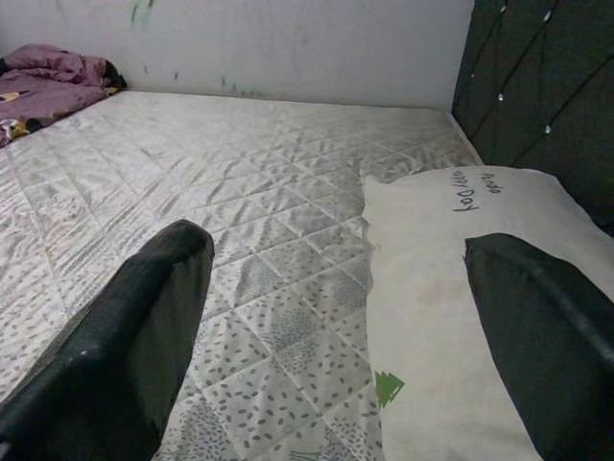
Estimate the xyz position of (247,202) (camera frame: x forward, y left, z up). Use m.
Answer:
(0.841, 0.130, 0.051)

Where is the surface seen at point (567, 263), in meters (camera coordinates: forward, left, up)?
(0.078, -0.053, -0.008)

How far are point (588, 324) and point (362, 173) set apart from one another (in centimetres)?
93.3

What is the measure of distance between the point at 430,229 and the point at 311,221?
1.021 ft

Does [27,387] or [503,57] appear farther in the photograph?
[503,57]

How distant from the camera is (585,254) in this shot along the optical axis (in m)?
0.423

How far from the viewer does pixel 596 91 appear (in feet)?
1.981

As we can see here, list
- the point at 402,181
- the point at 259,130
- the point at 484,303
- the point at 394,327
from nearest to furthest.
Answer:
the point at 484,303 < the point at 394,327 < the point at 402,181 < the point at 259,130

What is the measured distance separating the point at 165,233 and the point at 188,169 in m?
0.927

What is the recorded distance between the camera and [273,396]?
0.466m

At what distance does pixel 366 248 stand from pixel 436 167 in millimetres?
421

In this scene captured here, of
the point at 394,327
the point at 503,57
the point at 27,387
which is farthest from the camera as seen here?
the point at 503,57

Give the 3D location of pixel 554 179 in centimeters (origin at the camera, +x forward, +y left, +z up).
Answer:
(65.9, -42.1, 7.9)

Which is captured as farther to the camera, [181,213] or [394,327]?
[181,213]

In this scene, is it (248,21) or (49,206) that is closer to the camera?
(49,206)

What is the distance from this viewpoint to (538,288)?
0.073 meters

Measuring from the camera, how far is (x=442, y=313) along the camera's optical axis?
405 millimetres

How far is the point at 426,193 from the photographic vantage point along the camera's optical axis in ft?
1.985

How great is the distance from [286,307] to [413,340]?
0.232 m

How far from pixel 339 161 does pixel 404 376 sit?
0.727 meters

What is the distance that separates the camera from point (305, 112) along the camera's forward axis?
136.8 cm

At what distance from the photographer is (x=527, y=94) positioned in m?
0.822

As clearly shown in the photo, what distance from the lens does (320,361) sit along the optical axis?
0.511 meters
